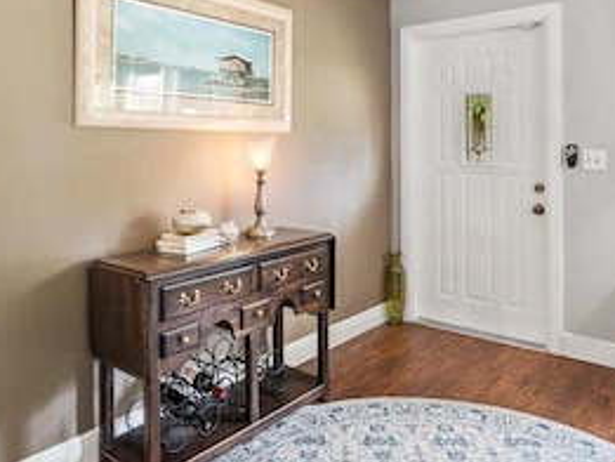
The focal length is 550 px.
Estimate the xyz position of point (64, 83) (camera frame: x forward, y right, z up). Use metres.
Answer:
(2.04, -0.92, 0.57)

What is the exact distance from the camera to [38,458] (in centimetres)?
210

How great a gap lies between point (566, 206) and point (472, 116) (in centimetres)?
83

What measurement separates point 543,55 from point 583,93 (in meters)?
0.35

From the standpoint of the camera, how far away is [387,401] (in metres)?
2.73

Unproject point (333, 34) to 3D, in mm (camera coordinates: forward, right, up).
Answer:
(3328, 160, 1244)

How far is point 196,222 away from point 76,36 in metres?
0.87

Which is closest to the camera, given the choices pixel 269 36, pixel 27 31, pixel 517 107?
pixel 27 31

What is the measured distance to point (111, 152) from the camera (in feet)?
7.32

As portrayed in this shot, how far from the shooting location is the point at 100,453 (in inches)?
90.1

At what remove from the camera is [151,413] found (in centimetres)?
196

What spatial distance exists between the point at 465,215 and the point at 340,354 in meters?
1.26

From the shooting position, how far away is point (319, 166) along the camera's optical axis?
3303 millimetres

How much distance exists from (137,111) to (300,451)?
60.4 inches

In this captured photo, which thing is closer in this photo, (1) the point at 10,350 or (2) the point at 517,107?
(1) the point at 10,350

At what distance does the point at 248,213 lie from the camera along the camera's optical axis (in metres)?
2.88

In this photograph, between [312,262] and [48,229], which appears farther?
[312,262]

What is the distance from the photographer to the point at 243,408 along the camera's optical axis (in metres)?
2.48

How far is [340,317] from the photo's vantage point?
360cm

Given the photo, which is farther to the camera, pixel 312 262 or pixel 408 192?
pixel 408 192

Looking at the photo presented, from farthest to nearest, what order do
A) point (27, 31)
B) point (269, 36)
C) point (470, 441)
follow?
point (269, 36) > point (470, 441) > point (27, 31)

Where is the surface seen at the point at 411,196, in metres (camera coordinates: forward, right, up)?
(3.89, 0.73, 0.27)

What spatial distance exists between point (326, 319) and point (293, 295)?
10.3 inches
